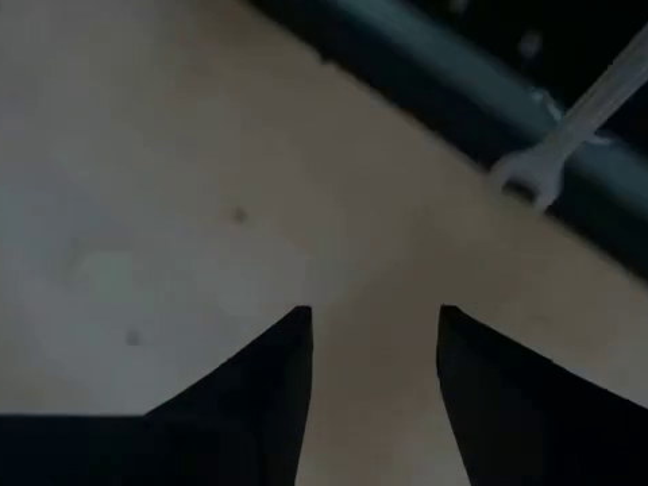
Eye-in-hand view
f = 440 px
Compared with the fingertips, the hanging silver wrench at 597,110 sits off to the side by 8 cm right.
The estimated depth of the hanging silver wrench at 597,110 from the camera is 14 cm.
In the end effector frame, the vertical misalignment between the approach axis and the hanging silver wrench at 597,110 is 5 cm up.
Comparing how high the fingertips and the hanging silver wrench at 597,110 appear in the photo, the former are lower.
